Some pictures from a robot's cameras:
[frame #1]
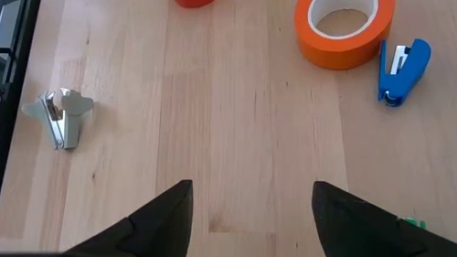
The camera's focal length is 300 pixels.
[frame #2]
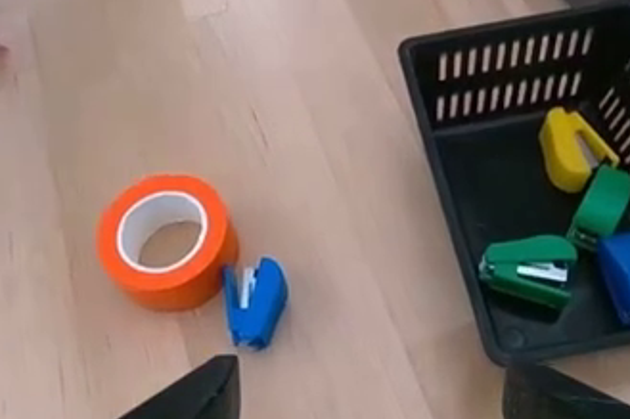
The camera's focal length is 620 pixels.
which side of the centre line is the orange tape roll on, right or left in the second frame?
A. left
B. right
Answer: A
